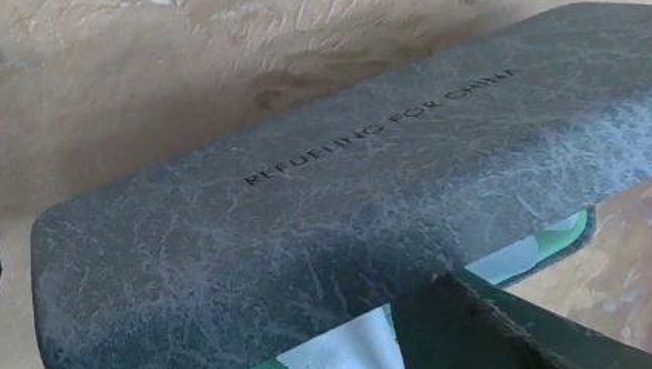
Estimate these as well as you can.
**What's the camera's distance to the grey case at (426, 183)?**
0.117 meters

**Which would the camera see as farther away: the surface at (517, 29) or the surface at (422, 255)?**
the surface at (517, 29)

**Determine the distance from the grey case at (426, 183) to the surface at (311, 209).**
0.020 meters

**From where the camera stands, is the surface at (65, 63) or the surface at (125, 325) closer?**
the surface at (125, 325)

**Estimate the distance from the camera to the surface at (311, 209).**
0.117 meters

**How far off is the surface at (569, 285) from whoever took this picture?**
0.272 meters

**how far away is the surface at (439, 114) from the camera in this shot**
0.141 meters

